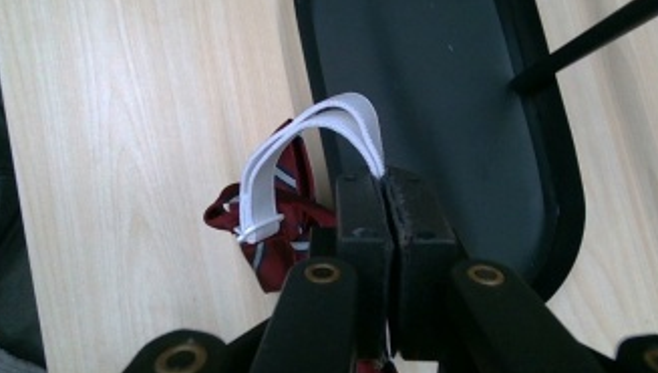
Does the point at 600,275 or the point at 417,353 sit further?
the point at 600,275

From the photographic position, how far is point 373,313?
7.8 cm

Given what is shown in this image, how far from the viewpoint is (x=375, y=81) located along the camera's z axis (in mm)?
297

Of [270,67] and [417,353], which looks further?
[270,67]

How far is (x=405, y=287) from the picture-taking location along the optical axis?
7.7cm

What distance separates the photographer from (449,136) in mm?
297

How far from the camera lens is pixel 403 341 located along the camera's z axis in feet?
0.26

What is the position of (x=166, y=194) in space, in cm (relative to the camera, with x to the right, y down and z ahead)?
(-10.7, 0.5, 28.8)

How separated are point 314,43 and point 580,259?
23.6cm

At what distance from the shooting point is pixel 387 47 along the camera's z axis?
29.9 centimetres

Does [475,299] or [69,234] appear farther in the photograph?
[69,234]

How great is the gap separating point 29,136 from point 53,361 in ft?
0.47

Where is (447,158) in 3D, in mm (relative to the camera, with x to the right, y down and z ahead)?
(81, -19, 296)

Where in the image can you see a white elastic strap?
[260, 182]

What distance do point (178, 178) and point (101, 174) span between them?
49 mm

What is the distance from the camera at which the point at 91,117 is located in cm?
28.8

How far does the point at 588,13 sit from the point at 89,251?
15.15 inches

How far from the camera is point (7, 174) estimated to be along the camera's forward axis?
0.37 metres
